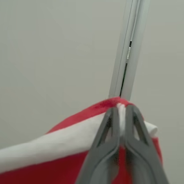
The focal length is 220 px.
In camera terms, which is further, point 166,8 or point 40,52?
point 40,52

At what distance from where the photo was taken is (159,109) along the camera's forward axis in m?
0.684

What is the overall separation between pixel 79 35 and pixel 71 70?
11.7 cm

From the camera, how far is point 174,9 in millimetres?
661

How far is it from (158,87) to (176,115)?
0.351 feet

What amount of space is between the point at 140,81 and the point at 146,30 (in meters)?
0.165

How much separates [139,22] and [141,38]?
5.2 centimetres

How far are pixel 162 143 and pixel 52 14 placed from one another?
0.566 m

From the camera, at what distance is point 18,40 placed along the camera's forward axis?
0.787 m

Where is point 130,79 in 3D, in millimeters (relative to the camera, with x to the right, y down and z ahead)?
(126, -43, 707)

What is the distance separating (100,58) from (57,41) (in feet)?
0.522

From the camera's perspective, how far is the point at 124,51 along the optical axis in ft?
2.313

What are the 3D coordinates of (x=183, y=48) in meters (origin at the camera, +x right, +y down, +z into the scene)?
(0.290, -0.140, 0.657)

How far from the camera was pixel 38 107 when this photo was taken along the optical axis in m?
0.777

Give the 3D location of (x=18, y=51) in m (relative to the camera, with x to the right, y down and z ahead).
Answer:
(-0.251, -0.141, 0.788)

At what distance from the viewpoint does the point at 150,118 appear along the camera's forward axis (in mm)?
690

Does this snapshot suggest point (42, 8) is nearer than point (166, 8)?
No

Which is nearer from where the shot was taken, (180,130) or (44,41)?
(180,130)

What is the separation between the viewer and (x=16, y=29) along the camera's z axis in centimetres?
78.8

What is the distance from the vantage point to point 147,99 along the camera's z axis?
693 millimetres

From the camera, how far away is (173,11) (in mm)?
662
